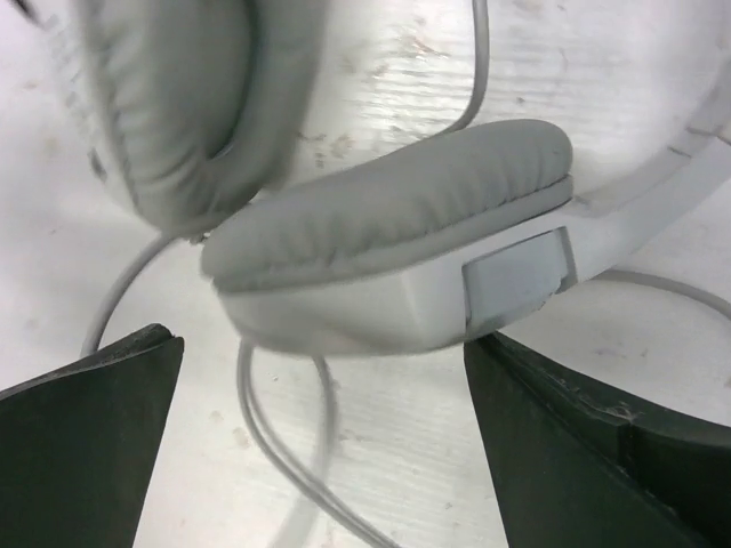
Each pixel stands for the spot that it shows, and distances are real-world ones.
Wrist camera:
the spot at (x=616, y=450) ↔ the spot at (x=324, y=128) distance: 6.4 inches
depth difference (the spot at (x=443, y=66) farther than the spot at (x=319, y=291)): 3.0 inches
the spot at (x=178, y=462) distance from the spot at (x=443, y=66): 9.4 inches
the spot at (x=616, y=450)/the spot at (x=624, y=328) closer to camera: the spot at (x=616, y=450)
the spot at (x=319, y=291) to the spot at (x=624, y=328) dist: 5.3 inches
